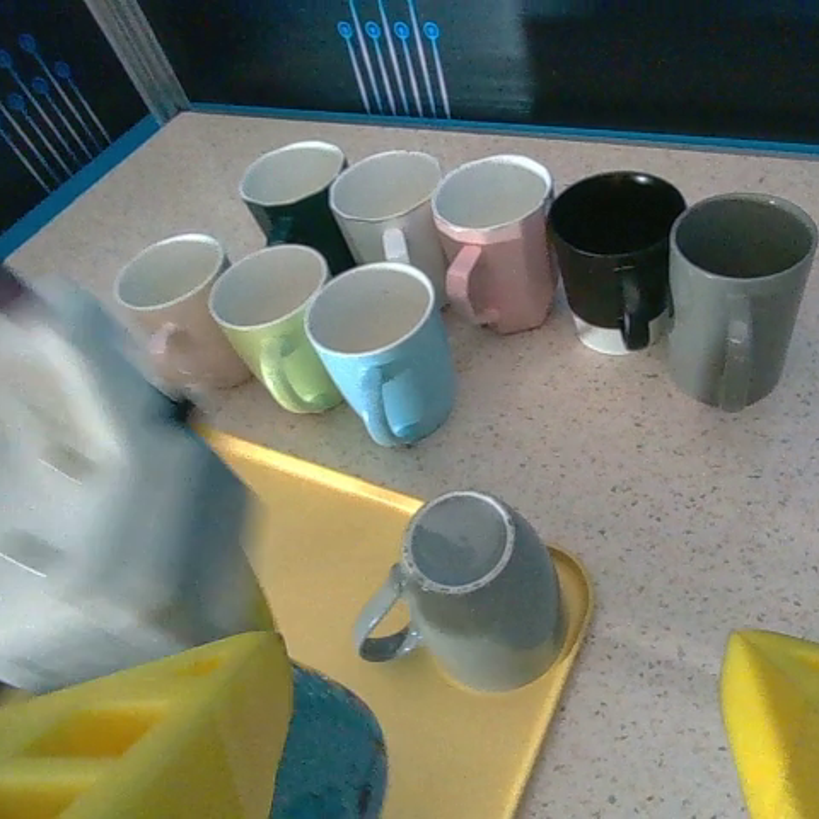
To be level with the tray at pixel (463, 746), the gripper must still advance 163 mm.
The sideways correction needed to align the end effector with the black mug at pixel (611, 222) is 79 mm to the right.
Before approaching the tray, the arm must first move 18 mm to the left and 231 mm down.
Along where the gripper points, the separation between its tips and the black mug at pixel (611, 222) is 409 mm.
